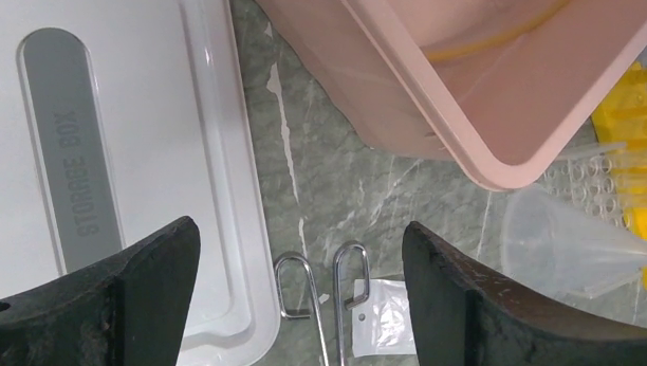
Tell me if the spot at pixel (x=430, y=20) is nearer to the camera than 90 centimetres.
yep
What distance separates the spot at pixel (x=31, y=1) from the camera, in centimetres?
~25.2 centimetres
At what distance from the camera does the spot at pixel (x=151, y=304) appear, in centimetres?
~10.7 centimetres
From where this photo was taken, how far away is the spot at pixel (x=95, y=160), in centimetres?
~26.8 centimetres
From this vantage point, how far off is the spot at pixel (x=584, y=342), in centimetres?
~4.9 centimetres
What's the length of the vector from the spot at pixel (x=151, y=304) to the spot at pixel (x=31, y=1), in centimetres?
~23.3 centimetres
